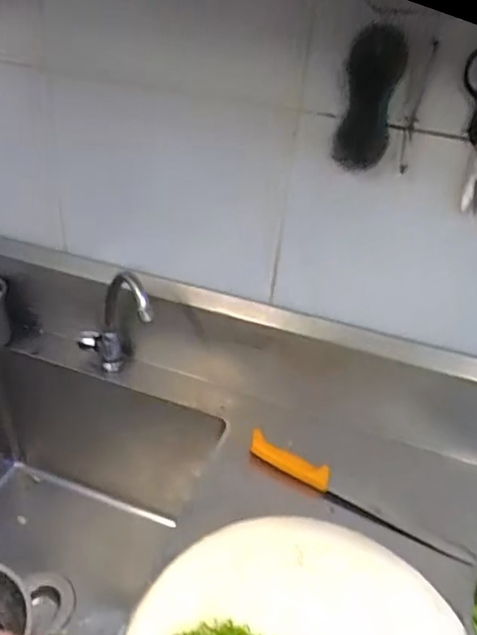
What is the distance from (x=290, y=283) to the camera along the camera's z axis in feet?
2.878

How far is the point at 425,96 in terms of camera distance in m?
0.616

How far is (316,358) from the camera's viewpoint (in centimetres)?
82.0

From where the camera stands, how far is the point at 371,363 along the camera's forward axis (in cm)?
78.4

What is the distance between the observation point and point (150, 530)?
1145mm

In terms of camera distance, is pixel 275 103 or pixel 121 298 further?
pixel 121 298

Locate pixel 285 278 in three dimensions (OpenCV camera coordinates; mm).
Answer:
(81, -66, 872)

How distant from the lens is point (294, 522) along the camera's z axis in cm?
61.3

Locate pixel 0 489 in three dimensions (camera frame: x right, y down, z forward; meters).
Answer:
(-0.509, 0.368, 1.085)

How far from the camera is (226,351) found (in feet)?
2.888

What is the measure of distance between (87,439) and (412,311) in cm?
69.1

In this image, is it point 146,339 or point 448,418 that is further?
point 146,339

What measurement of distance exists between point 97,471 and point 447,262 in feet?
2.694

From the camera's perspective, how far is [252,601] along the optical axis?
0.558 metres

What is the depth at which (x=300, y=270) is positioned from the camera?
85.7 cm

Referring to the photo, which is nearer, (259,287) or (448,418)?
(448,418)

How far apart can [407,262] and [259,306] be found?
0.237 metres

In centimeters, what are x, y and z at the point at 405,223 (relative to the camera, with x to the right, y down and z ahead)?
(24.1, -13.5, 73.4)

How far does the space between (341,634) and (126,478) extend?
65.1cm

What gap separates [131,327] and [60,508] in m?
0.493

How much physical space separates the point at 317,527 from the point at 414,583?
0.389 feet

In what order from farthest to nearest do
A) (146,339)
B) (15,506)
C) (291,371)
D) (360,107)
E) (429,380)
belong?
(15,506) > (146,339) > (291,371) > (429,380) > (360,107)

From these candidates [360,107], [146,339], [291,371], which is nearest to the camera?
[360,107]
